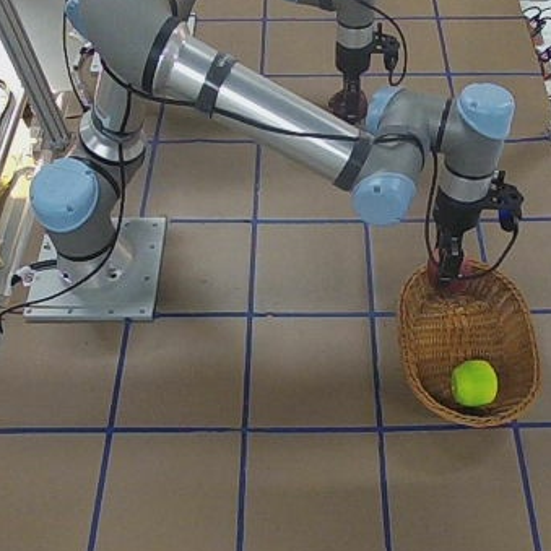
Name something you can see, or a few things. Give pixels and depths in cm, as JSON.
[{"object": "dark red apple", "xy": [350, 106], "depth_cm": 126.3}, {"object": "green apple", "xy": [475, 382], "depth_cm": 100.5}, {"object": "woven wicker basket", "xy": [470, 353], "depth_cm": 111.8}]
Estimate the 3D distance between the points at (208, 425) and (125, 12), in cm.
65.1
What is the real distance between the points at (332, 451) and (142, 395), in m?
0.362
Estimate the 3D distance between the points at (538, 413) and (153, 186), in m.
0.942
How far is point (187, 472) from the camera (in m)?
1.028
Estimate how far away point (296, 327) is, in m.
1.170
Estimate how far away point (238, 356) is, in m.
1.136
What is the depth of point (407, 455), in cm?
103.7
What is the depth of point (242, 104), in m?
0.731
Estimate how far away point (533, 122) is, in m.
1.446
